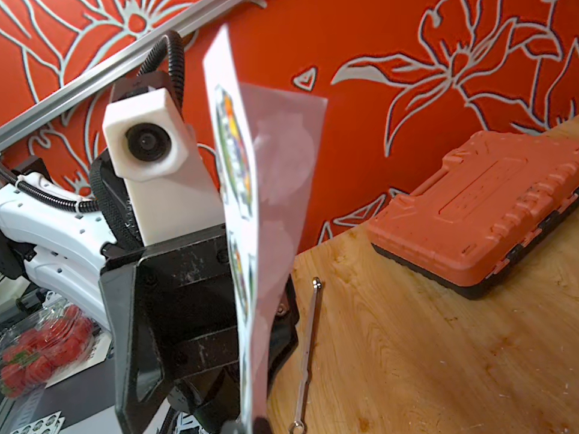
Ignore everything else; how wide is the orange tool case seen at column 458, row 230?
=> Approx. 271mm
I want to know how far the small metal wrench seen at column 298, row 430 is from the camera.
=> Approx. 470mm
